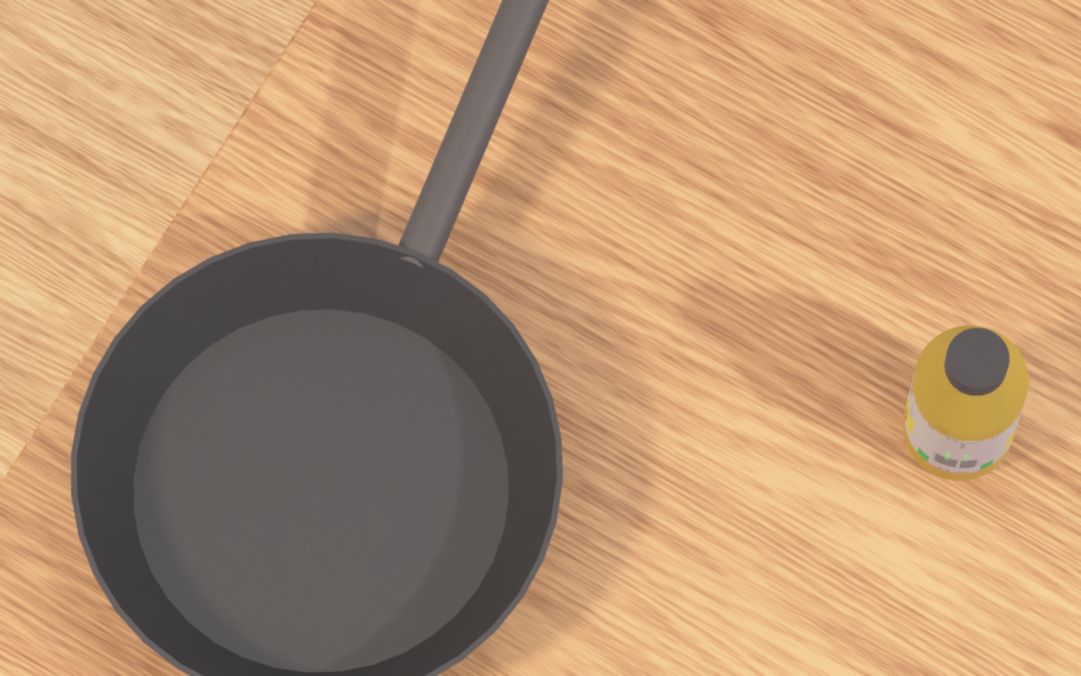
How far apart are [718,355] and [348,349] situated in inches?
7.27

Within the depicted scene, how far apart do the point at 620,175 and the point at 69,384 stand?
296 millimetres

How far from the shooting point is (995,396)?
2.241 metres

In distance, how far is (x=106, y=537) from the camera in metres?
2.299

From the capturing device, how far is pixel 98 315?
9.865ft

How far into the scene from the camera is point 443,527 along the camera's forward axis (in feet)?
7.628

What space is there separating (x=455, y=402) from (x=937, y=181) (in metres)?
0.270

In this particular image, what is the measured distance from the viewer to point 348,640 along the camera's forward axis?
2.309 metres

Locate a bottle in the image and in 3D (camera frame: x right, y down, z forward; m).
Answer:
[964,402], at (0.202, 0.031, 2.241)

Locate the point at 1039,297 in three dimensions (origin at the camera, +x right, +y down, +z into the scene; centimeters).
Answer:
(25.0, -2.1, 236.2)

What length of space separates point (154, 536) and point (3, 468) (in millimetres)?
670

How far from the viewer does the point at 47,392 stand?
299.2 centimetres

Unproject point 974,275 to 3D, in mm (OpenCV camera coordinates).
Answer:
(218, -31, 2365)

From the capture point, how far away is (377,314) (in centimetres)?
235.5

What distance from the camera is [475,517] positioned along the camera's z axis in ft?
7.632

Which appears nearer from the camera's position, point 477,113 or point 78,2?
point 477,113

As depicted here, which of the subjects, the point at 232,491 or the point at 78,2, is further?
the point at 78,2

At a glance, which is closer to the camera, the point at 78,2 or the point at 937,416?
the point at 937,416
